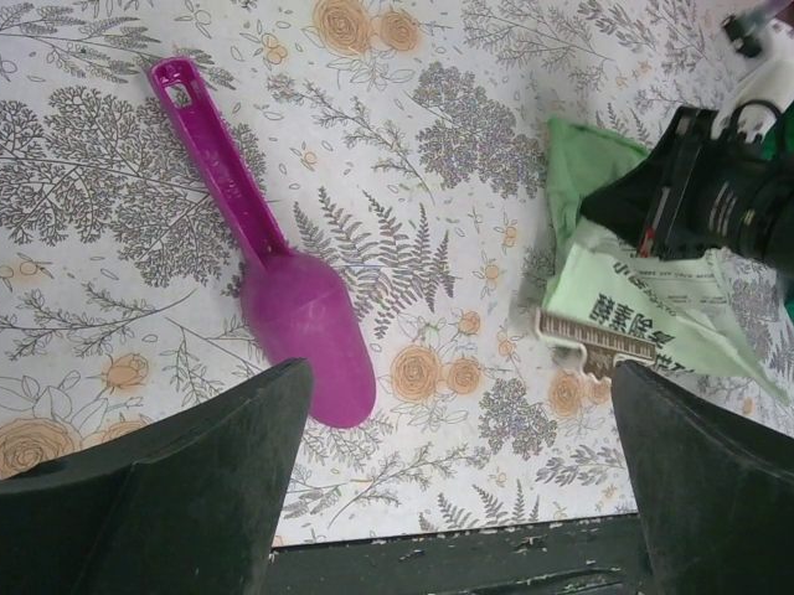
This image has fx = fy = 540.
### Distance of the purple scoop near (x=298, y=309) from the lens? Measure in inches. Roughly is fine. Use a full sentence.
Relative to the camera, the purple scoop near (x=298, y=309) sits at a depth of 11 inches.

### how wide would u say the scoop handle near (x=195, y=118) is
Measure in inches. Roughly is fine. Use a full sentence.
The span of the scoop handle near (x=195, y=118) from edge to edge is 1 inch.

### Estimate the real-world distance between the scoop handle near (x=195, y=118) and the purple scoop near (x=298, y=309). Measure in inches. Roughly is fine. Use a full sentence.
A straight line from the scoop handle near (x=195, y=118) to the purple scoop near (x=298, y=309) would be 5 inches long.

